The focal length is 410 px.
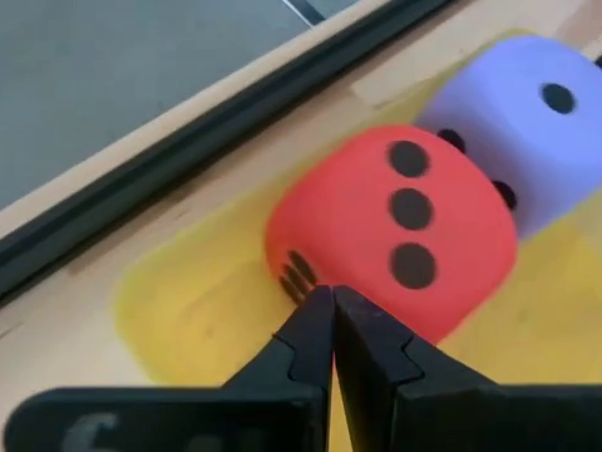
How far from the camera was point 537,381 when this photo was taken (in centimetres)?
21.5

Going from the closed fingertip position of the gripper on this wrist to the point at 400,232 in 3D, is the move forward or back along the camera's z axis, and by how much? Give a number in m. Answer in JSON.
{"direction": "forward", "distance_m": 0.032}

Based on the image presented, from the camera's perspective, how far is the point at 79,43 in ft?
4.21

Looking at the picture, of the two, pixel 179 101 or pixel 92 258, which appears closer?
pixel 92 258

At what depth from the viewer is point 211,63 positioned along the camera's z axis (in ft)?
4.37

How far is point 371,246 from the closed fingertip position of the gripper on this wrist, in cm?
3.4

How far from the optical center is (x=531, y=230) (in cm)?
19.5

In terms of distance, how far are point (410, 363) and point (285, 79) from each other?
0.691ft

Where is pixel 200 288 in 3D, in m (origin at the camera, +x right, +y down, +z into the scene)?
(-0.051, 0.032, 0.206)

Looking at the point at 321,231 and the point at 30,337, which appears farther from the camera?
the point at 30,337

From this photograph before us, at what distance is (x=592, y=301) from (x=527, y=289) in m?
0.04

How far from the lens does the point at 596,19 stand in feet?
1.12

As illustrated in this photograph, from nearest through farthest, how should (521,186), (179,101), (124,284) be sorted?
1. (521,186)
2. (124,284)
3. (179,101)

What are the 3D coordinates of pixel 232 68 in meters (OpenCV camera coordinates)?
(-0.224, -0.516, 1.333)

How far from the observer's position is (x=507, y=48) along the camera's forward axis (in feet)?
0.62

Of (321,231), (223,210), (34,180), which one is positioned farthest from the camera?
(34,180)

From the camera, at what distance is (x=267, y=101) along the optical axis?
0.23 metres

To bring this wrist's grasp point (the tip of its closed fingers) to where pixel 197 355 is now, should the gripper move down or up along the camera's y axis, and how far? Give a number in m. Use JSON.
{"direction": "down", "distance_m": 0.042}

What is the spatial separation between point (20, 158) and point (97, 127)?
0.22 meters

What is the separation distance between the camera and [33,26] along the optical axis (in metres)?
1.28

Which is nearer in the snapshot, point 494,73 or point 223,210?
point 494,73

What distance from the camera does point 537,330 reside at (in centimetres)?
22.6

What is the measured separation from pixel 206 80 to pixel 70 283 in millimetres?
1221

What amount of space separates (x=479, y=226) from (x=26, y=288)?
202 mm

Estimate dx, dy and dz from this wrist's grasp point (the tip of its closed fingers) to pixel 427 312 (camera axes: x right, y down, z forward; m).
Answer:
(0.032, 0.008, 0.025)

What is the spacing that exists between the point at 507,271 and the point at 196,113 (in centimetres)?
17.9

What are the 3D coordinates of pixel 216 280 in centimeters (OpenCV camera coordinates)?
(-4.4, 2.8, 20.9)
